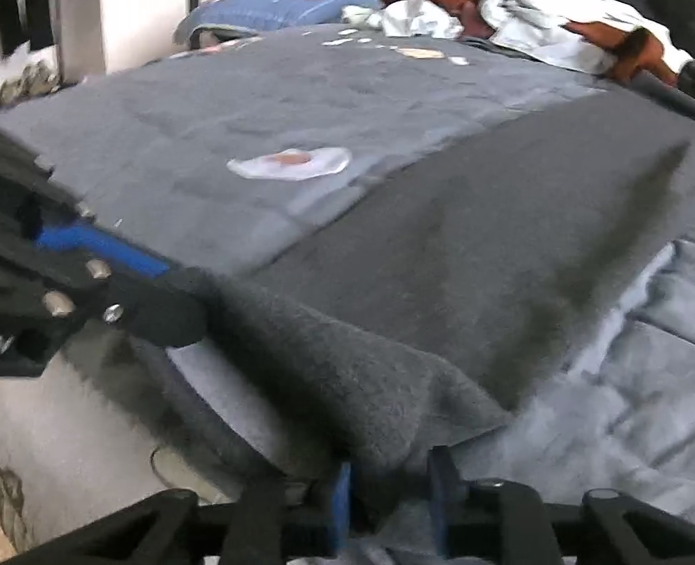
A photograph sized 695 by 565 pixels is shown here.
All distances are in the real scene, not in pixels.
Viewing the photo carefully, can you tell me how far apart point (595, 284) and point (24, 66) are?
2084mm

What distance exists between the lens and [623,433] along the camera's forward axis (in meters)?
0.17

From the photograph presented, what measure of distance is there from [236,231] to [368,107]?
0.724 ft

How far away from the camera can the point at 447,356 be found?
0.19 metres

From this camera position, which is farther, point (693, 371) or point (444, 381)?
point (693, 371)

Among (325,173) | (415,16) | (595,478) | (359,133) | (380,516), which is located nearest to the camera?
(380,516)

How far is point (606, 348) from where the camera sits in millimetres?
201

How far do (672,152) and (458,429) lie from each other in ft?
1.32

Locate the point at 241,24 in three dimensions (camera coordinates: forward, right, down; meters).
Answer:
(1.015, -0.235, -0.561)

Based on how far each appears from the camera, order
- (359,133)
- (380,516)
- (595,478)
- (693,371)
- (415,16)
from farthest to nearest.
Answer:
1. (415,16)
2. (359,133)
3. (693,371)
4. (595,478)
5. (380,516)

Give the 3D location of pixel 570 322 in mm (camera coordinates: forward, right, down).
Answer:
(200, 92, 16)

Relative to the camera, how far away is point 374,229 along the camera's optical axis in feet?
0.83

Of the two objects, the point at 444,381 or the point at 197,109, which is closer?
the point at 444,381

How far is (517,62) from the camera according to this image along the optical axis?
619 mm

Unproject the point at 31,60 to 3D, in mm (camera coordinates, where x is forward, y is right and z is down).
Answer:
(1573, -1202, -858)

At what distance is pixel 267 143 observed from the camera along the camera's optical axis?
342 millimetres

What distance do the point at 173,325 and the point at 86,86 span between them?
442 mm

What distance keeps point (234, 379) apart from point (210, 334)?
0.68 inches

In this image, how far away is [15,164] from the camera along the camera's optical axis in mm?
134

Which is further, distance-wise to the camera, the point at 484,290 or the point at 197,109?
the point at 197,109

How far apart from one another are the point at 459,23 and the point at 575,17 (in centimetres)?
19.2

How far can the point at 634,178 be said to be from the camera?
0.34 m

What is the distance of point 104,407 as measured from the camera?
19.4 centimetres
